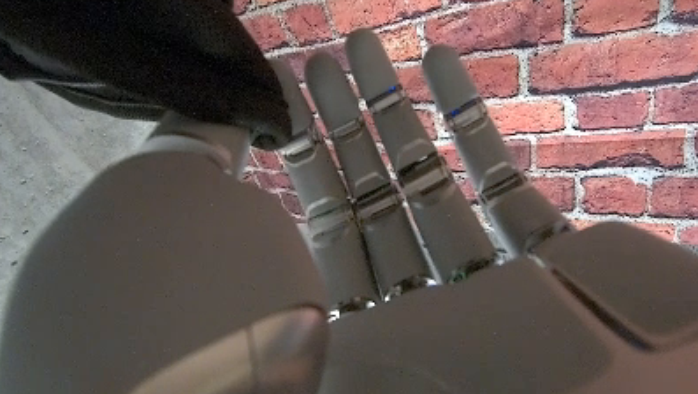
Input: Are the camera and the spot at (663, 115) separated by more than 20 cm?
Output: yes
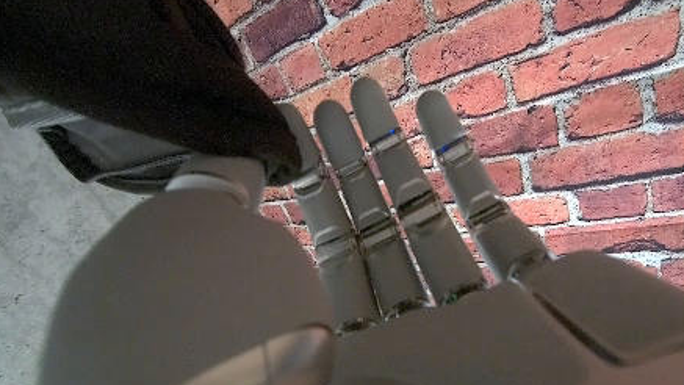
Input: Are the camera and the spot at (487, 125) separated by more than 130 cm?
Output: no
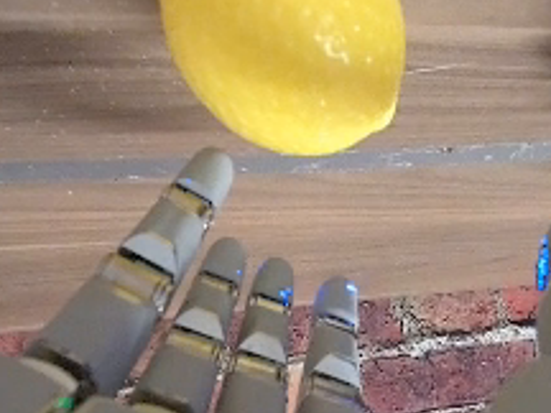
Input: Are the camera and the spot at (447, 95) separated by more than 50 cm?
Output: no
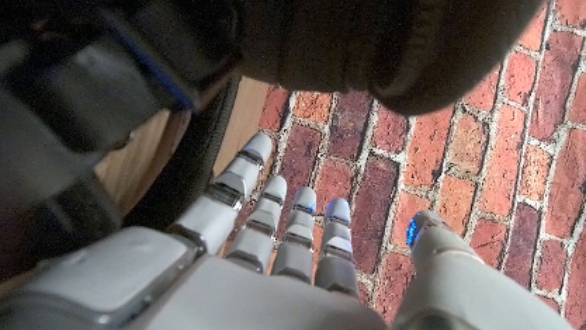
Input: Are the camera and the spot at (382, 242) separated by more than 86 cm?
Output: no
